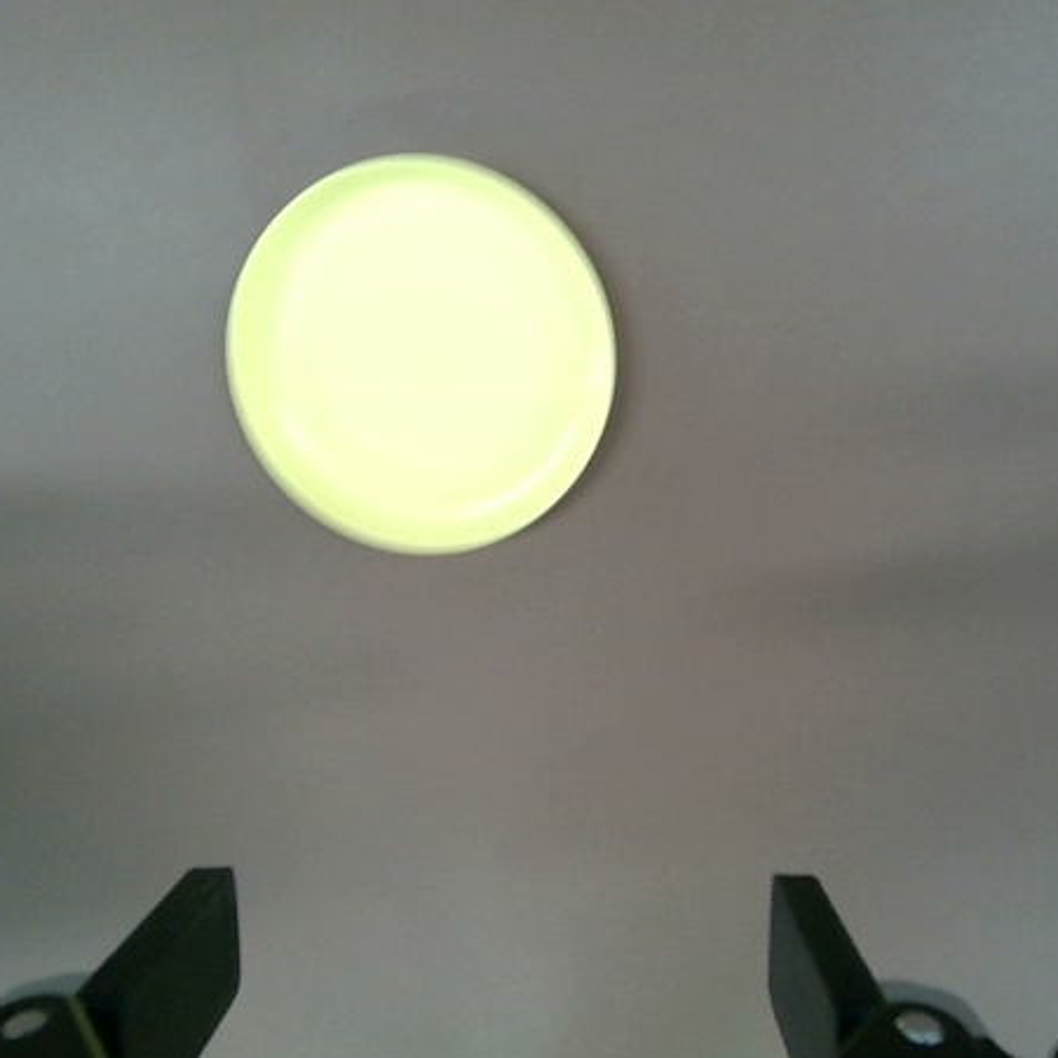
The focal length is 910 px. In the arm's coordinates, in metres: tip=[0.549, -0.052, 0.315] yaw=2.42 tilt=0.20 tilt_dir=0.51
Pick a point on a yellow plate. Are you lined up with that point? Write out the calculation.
Yellow plate: at (423, 334)
Going straight down, the gripper lands at: (587, 499)
Offset right in the image ~ -0.078 m
Offset up in the image ~ 0.083 m
Image right, in the arm's axes = (cos(yaw), sin(yaw)) = (cos(2.42), sin(2.42)) = (-0.751, 0.661)
Image up, in the arm's axes = (-sin(yaw), cos(yaw)) = (-0.661, -0.751)
Move = offset right * image right + offset up * image up = -0.078 * (-0.751, 0.661) + 0.083 * (-0.661, -0.751) = (0.004, -0.114) m
New position = tip + move = (0.549, -0.052) + (0.004, -0.114) = (0.553, -0.166) m
Length of the move = sqrt(0.004**2 + (-0.114)**2) = 0.114 m
Lined up (within 0.02 m)? 0.114 >= 0.02, so no
